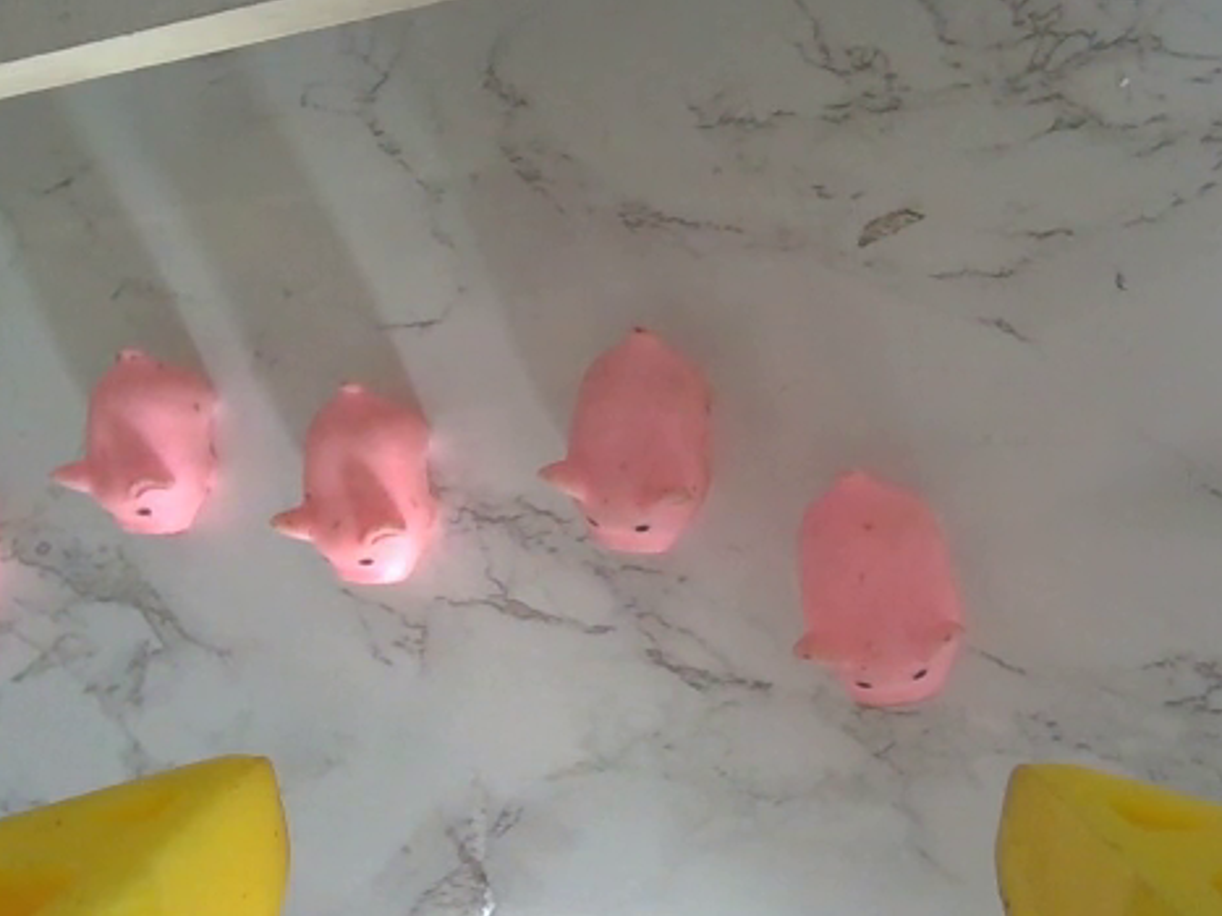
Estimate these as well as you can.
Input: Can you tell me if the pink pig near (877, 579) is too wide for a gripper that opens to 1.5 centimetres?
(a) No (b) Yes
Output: b
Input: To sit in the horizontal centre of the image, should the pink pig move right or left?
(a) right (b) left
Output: b
